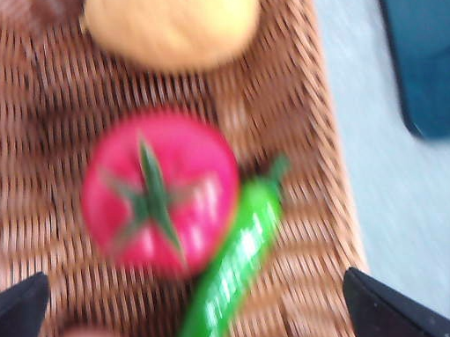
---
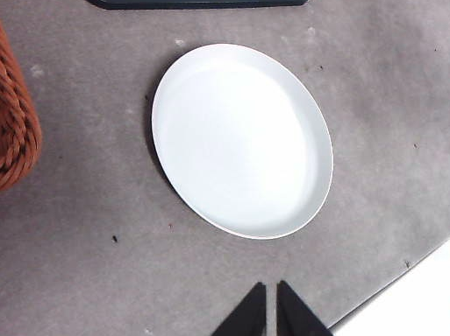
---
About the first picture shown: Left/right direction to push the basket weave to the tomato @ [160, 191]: right.
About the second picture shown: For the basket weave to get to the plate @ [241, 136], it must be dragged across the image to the right.
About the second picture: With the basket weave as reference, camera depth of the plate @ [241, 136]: farther.
